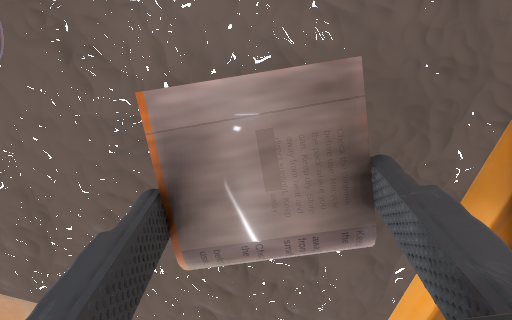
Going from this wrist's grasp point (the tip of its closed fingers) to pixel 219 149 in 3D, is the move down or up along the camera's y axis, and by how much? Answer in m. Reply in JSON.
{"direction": "up", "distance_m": 0.022}

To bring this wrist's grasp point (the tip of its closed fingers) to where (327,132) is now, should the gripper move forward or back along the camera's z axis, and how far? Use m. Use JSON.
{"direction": "back", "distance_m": 0.019}

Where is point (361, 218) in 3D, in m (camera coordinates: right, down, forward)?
(0.051, 0.028, 0.201)

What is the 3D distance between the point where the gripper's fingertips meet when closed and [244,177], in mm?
18

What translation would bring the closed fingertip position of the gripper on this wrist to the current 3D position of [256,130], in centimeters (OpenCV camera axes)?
(-0.5, -3.1, -1.8)

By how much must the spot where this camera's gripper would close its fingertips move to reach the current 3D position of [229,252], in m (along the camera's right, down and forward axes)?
(-0.019, 0.029, 0.002)

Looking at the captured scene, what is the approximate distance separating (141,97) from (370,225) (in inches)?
4.82

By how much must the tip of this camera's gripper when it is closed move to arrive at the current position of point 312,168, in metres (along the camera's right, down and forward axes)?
(0.021, -0.013, -0.014)

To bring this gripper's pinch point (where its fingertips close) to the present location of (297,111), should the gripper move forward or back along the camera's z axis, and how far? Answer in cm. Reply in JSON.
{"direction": "back", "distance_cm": 2.1}

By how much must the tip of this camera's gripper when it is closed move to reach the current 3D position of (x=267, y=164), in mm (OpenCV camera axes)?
(0, -15, -14)

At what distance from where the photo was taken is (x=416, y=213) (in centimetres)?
13.7

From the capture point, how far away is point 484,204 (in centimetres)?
21.7

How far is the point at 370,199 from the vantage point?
19.8 centimetres

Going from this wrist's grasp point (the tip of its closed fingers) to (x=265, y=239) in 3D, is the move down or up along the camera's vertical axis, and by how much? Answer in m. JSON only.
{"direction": "down", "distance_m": 0.022}

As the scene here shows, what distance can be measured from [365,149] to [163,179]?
9.5cm

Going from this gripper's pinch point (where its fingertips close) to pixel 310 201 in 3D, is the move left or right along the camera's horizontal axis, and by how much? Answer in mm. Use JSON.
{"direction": "right", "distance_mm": 20}

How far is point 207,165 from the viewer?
19.5 centimetres

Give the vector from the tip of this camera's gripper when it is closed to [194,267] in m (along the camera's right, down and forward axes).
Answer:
(-0.038, 0.039, 0.012)

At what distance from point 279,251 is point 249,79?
0.09 meters

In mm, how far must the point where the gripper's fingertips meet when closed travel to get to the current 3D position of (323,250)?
42
